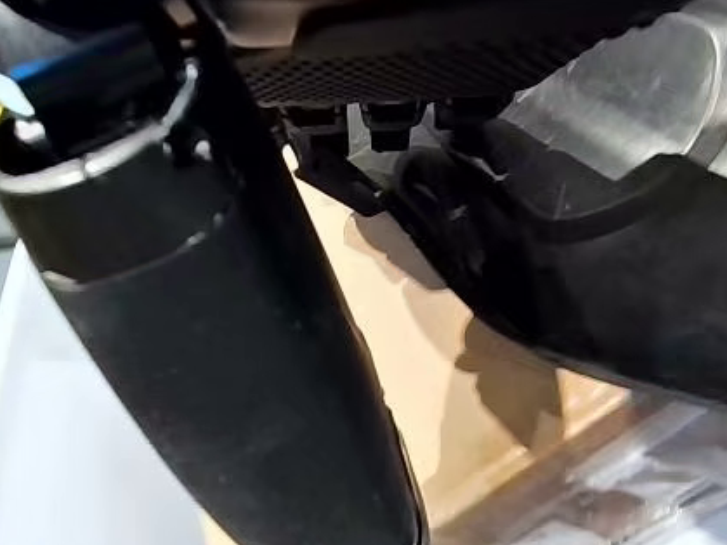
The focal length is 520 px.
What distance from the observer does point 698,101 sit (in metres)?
0.12

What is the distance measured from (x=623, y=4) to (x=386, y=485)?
6.3 centimetres

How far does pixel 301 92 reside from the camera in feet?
0.25

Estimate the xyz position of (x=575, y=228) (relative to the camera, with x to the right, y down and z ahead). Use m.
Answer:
(0.050, -0.011, 0.127)

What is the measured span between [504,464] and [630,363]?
0.04m

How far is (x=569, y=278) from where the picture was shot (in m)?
0.12

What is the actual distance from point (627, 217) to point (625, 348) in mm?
30

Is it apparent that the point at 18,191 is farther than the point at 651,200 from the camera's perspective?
No

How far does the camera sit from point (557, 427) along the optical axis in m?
0.11

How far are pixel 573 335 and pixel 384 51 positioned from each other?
85 mm

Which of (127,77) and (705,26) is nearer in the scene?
(127,77)

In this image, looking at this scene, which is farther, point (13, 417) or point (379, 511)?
point (13, 417)

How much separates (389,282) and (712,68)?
9.3cm

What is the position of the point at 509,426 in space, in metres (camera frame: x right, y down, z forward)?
(0.033, 0.034, 0.118)

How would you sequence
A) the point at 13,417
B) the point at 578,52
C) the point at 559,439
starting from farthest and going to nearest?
1. the point at 13,417
2. the point at 559,439
3. the point at 578,52

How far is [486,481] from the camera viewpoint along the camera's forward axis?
12.0 centimetres

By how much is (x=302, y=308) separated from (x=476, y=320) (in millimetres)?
95

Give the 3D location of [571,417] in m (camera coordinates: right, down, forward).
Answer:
(0.044, 0.030, 0.112)

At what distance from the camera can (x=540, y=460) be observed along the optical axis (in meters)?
0.11

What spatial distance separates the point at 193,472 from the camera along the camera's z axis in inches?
2.34

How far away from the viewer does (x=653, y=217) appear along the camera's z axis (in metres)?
0.12

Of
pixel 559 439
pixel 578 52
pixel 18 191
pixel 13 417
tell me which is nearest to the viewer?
pixel 18 191

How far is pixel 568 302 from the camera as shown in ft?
0.41
